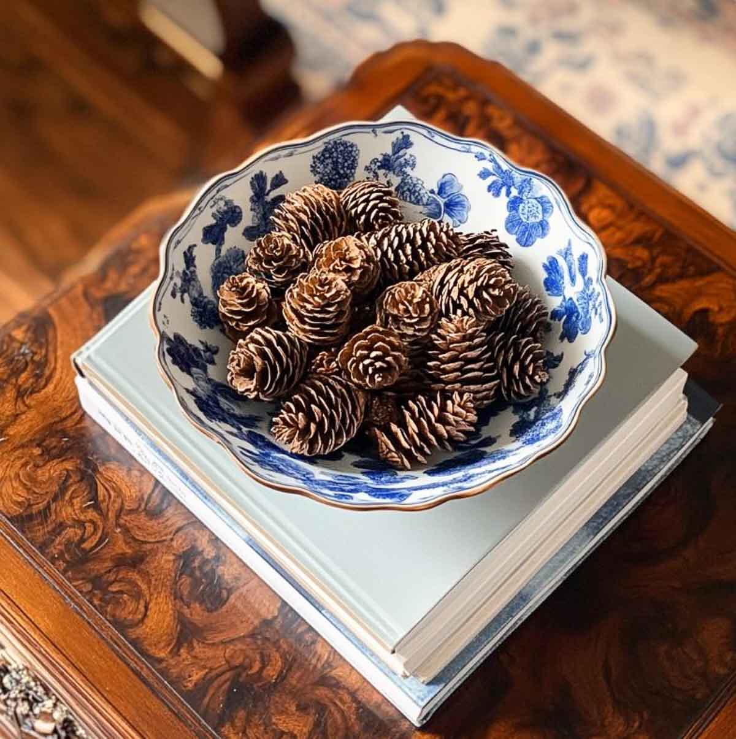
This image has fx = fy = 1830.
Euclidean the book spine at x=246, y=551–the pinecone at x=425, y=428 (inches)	7
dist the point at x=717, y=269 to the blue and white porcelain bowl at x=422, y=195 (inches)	9
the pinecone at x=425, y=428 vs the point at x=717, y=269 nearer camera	pinecone at x=425, y=428
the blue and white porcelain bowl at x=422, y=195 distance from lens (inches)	44
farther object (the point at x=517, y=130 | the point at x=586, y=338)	point at x=517, y=130
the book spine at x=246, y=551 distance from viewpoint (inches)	44
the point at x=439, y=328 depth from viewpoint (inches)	40
